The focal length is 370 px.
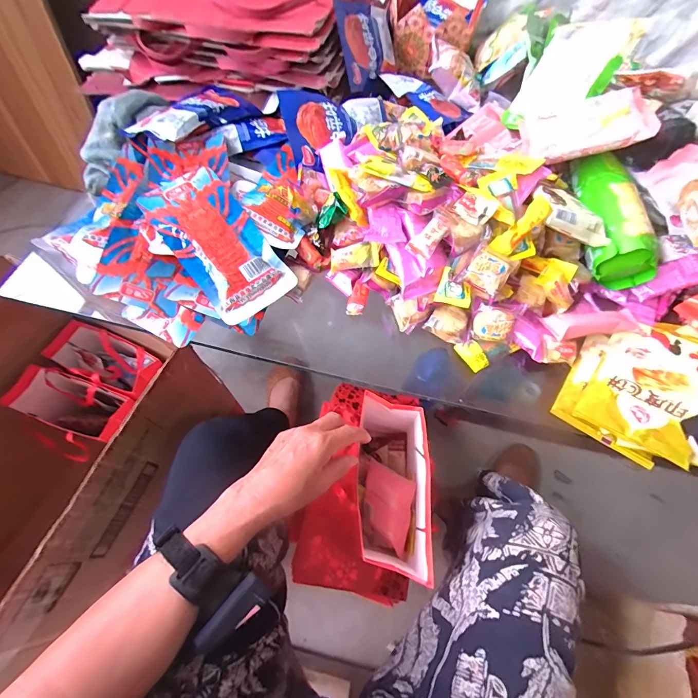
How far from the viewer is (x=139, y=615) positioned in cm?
29.0

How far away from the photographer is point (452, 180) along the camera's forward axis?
40.1cm

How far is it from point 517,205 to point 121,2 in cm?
67.7

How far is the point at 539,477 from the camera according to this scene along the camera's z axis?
2.767 feet

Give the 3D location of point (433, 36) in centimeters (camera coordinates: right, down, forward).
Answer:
(14.5, -53.8, 63.1)

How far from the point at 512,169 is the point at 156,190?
0.424m

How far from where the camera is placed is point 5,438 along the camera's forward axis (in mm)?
620

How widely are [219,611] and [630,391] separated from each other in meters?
0.459

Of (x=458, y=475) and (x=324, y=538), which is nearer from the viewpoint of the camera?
(x=324, y=538)

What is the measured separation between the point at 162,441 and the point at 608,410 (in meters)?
0.563

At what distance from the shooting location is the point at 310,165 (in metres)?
0.507

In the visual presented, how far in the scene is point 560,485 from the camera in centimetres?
83.5

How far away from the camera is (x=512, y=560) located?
1.153ft

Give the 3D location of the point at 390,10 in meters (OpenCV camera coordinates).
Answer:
(0.074, -0.601, 0.649)

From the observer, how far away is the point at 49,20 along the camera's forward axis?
90.0cm

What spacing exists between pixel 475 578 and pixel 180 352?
17.52 inches

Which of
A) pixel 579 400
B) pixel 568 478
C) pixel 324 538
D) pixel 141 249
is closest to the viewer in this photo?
pixel 579 400

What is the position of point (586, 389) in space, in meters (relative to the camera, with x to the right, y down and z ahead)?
(0.263, 0.045, 0.406)

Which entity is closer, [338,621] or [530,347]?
[530,347]

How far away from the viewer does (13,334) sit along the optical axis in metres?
0.631

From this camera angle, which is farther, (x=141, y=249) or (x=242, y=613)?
(x=141, y=249)

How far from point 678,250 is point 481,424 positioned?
540 mm

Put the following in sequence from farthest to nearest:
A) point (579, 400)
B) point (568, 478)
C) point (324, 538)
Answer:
point (568, 478) > point (324, 538) > point (579, 400)
